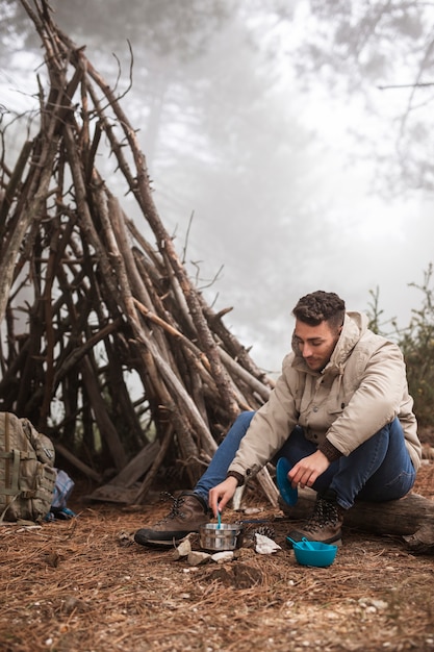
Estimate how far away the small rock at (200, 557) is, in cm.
229.9
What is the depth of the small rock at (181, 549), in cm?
236.3
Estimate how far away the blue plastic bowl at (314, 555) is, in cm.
226.8
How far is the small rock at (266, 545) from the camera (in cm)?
246.1
